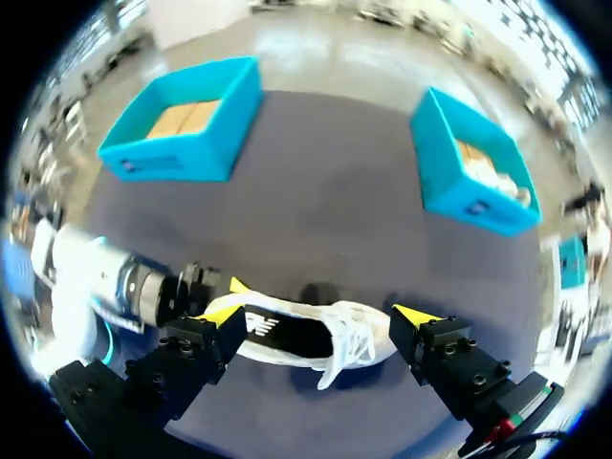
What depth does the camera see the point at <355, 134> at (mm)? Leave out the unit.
432
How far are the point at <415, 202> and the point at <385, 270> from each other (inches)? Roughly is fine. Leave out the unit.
7
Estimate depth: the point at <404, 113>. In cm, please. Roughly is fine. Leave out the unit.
49
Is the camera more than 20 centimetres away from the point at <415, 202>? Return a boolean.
True
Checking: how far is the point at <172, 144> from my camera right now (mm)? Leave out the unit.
245
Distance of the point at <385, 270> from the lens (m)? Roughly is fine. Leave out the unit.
0.35
